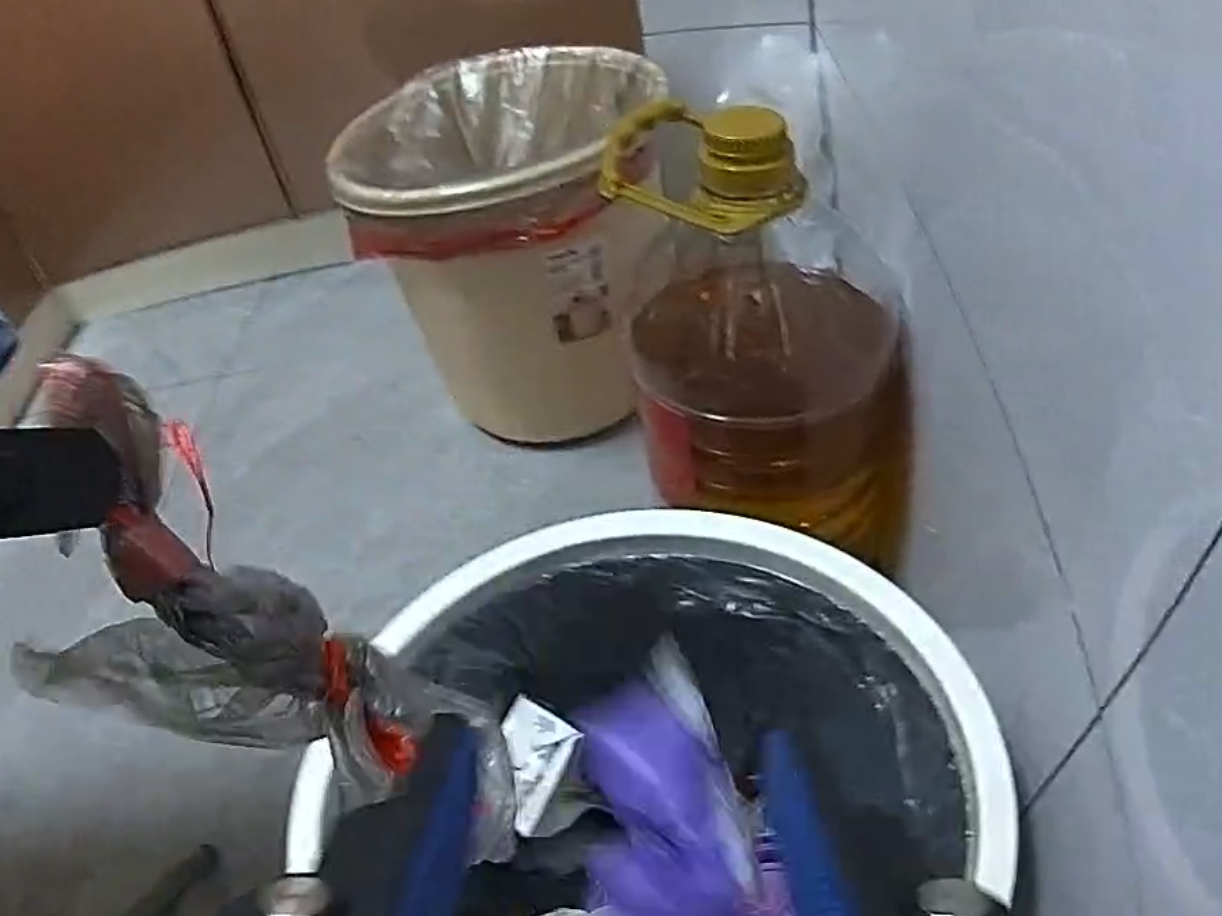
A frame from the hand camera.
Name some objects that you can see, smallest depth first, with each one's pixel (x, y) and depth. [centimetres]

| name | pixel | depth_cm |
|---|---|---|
| oil bottle | [769, 358] | 44.0 |
| beige trash can | [475, 181] | 51.6 |

